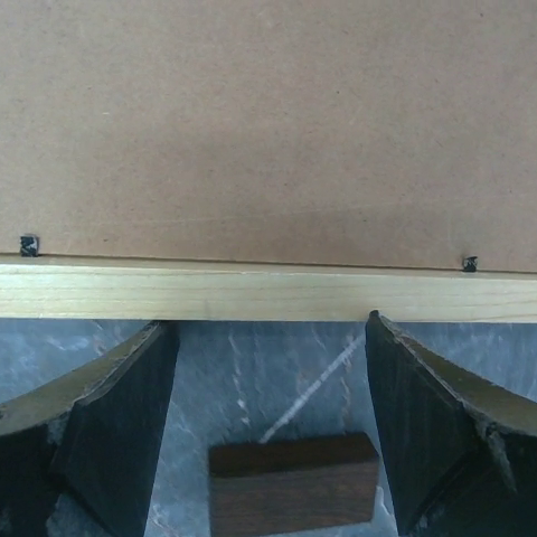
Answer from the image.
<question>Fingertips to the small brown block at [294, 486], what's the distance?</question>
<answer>I estimate 2.4 in.</answer>
